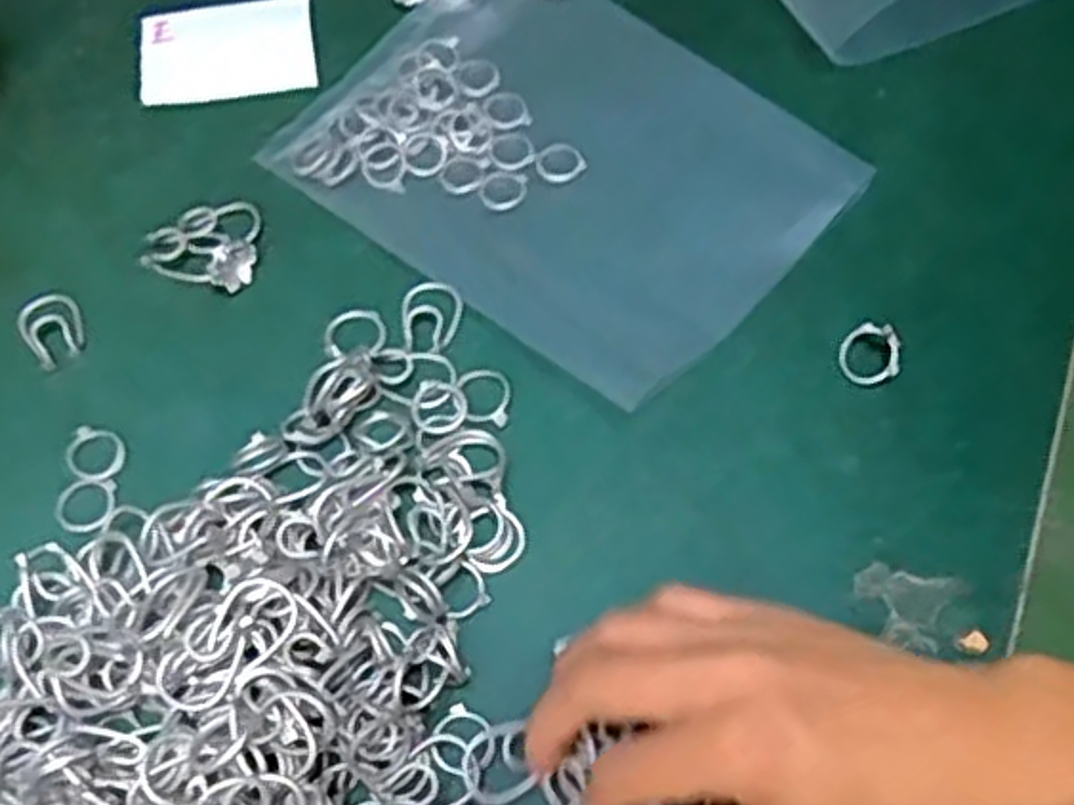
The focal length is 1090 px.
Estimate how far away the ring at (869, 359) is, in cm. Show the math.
Edge pixels: (869, 321), (869, 389)
True size ~ 2.4 cm
Apparent size = 389 - 321 = 68 px
Depth = focal length * true size / apparent size = 1090 * 2.4 / 68 = 38.5 cm
